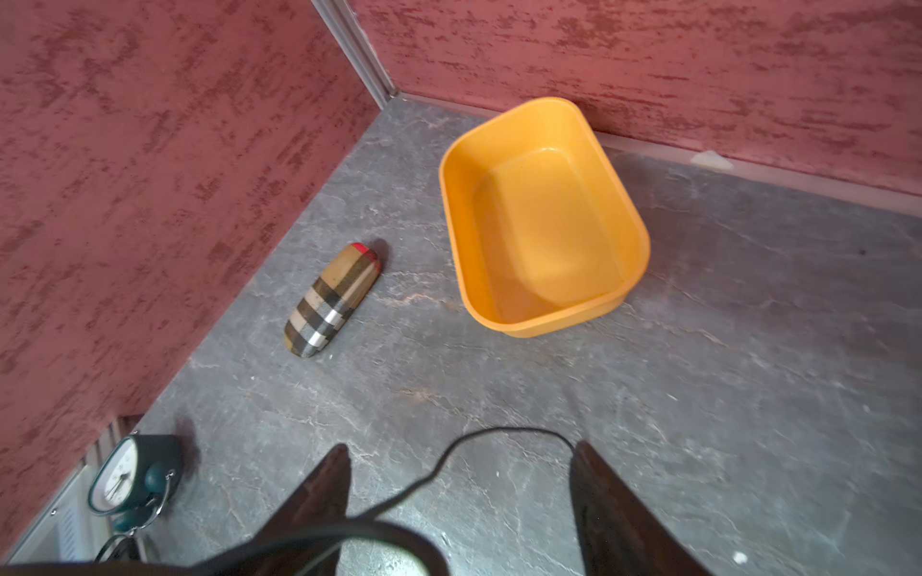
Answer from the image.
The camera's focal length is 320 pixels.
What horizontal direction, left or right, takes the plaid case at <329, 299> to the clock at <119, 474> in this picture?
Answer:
Left
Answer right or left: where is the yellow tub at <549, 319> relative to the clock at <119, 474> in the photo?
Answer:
Right
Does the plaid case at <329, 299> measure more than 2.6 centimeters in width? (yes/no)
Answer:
Yes
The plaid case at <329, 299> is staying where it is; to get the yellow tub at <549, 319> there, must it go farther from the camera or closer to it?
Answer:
Farther
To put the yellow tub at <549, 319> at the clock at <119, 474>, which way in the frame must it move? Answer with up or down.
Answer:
Down
